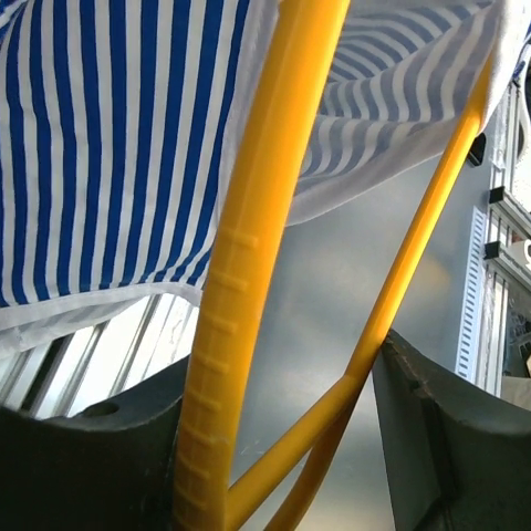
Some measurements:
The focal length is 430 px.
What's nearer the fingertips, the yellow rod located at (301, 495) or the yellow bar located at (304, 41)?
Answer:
Should be the yellow rod.
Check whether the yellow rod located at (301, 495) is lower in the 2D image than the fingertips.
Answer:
Yes.
